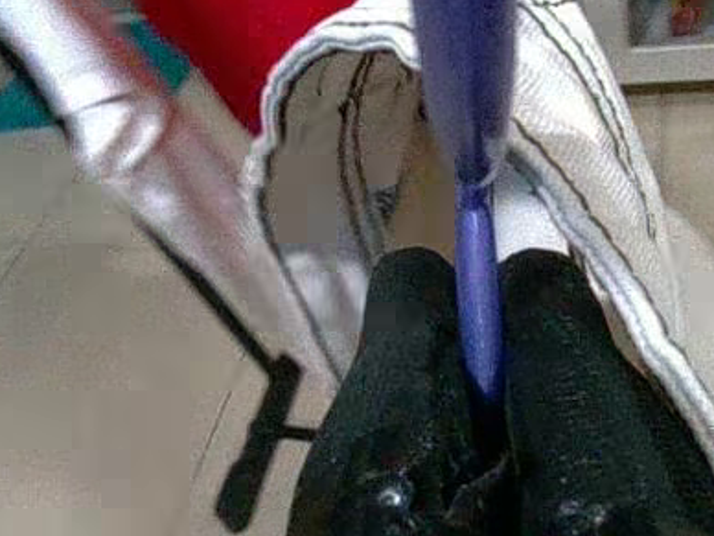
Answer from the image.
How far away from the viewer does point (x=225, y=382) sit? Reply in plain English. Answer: Looks like 102.2 cm.
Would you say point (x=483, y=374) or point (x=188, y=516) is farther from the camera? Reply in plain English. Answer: Point (x=188, y=516) is deeper.
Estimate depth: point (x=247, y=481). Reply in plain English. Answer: Its depth is about 91.6 cm.
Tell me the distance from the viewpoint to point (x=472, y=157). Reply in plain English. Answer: 7.2 cm or so.
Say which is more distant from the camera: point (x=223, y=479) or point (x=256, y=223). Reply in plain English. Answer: My answer is point (x=223, y=479).
